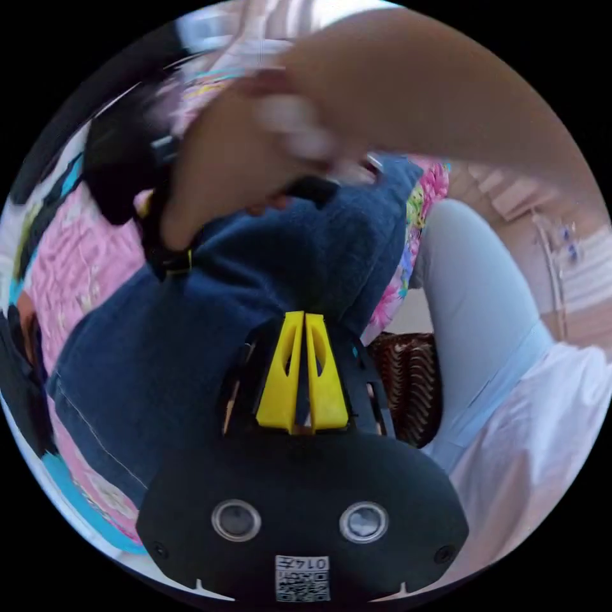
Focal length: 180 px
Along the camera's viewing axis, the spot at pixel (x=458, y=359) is 0.25 meters out.
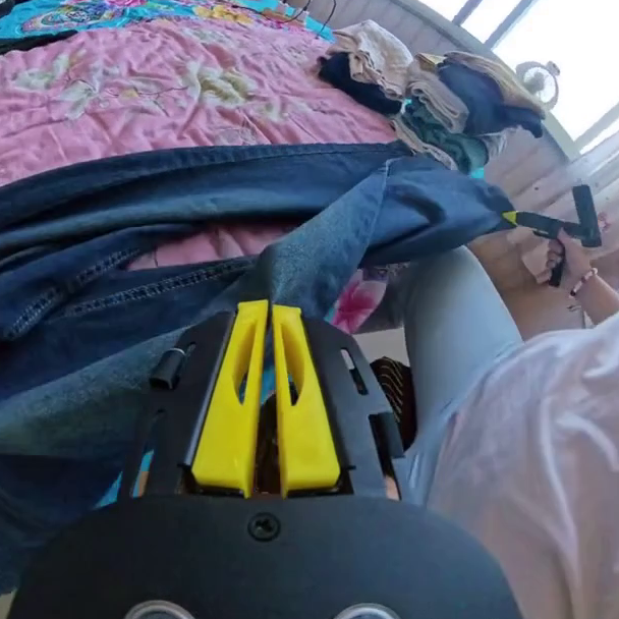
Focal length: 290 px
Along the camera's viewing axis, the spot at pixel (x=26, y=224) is 0.22 meters out.
